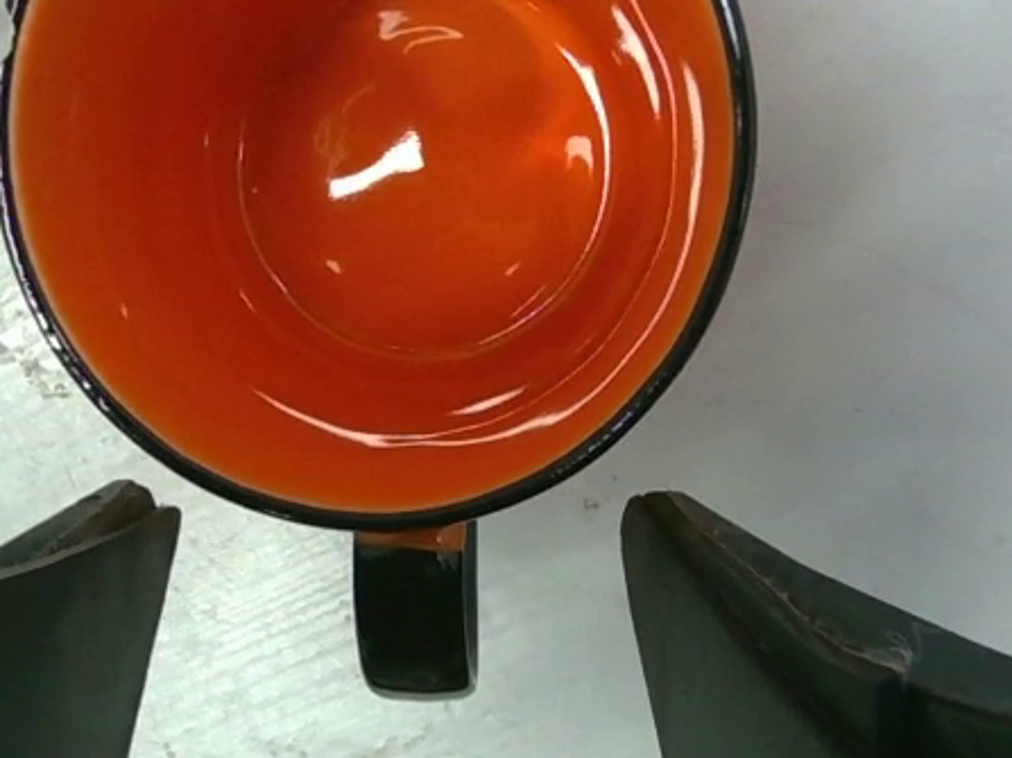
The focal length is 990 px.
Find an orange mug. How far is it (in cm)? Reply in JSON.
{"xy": [376, 182], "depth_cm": 18.5}
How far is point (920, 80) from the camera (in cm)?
18.1
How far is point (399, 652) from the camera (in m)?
0.133
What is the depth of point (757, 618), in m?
0.095
